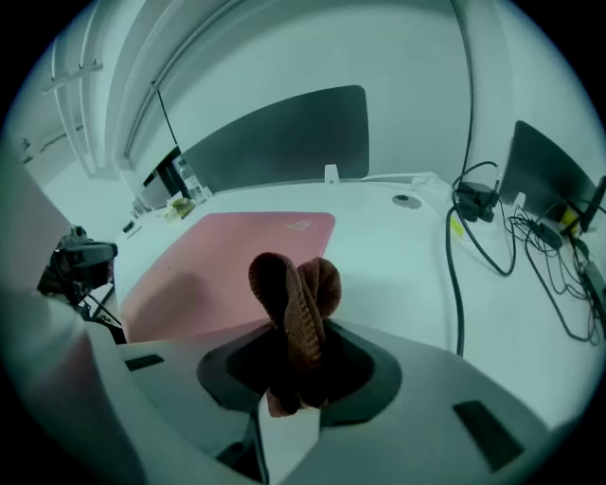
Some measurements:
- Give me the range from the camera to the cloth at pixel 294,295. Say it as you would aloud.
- Eight centimetres
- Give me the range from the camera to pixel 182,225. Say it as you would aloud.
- Forty-four centimetres
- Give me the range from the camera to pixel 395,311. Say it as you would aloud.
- Thirteen centimetres
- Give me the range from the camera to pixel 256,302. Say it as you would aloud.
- Seventeen centimetres
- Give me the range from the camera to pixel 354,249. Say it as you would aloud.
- Twenty centimetres
